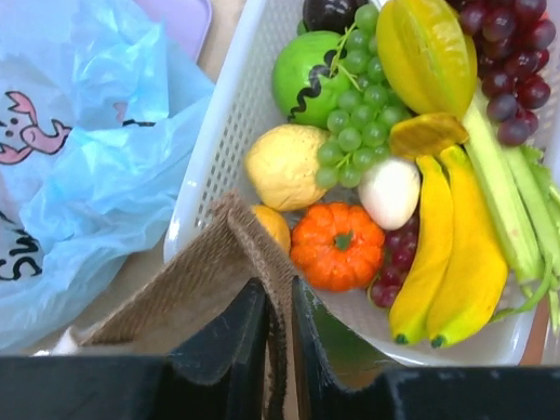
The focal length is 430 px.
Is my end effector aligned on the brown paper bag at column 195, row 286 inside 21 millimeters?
no

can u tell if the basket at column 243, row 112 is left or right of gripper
left

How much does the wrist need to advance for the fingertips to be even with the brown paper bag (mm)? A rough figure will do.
5

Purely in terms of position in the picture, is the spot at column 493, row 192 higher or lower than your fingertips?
higher

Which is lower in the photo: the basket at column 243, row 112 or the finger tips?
the finger tips

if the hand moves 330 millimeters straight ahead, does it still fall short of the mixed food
no

